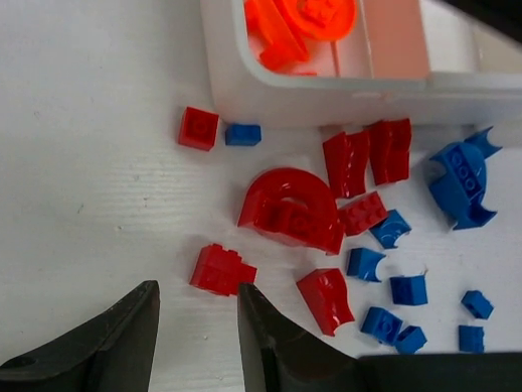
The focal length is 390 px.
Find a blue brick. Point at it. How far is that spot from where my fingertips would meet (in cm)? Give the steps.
Where the fingertips would meet: at (203, 290), depth ~ 14.9 cm
Blue brick: at (474, 301), depth ~ 23.2 cm
Ahead = object depth - fingertip depth = 23.2 - 14.9 = 8.3 cm
Right of the fingertips ~ 15.8 cm
Down from the fingertips ~ 1.6 cm
Distance = sqrt(ahead**2 + right**2 + down**2) = sqrt(8.3**2 + 15.8**2 + 1.6**2) = 17.9 cm
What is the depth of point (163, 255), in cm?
18.5
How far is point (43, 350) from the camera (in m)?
0.084
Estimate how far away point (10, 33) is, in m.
0.172
